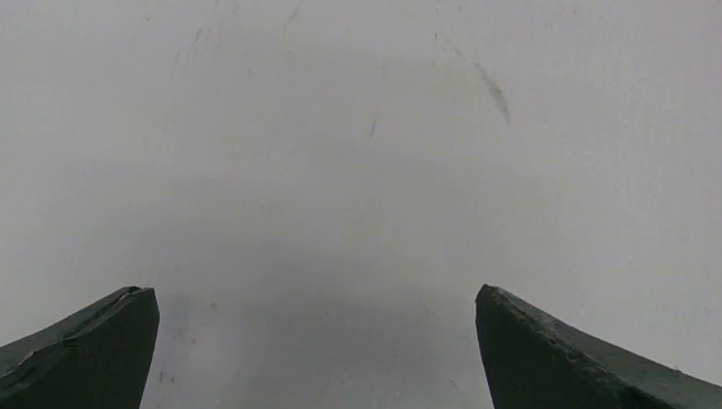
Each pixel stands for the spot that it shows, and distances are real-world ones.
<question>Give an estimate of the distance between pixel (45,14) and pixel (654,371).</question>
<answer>about 268 millimeters</answer>
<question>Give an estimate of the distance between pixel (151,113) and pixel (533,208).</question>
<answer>about 151 millimeters</answer>
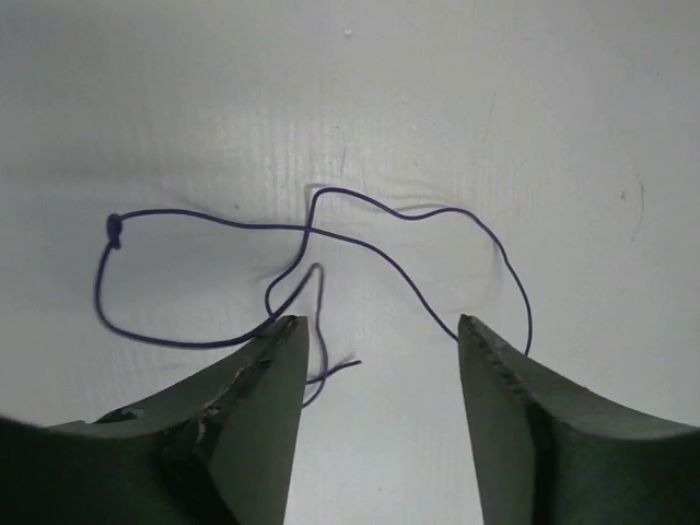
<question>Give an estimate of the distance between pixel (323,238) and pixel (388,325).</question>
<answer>about 55 millimeters</answer>
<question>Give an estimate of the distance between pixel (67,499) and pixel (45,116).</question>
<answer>about 155 millimeters</answer>
